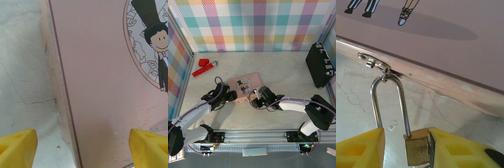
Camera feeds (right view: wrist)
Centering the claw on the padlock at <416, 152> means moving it 0.9 centimeters right and 2.8 centimeters down.
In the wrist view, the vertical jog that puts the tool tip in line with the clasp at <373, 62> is 4.6 centimeters up.
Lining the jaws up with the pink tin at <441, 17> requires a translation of 1.6 centimeters right and 7.1 centimeters up.
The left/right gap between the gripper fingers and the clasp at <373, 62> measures 1.9 centimeters left.
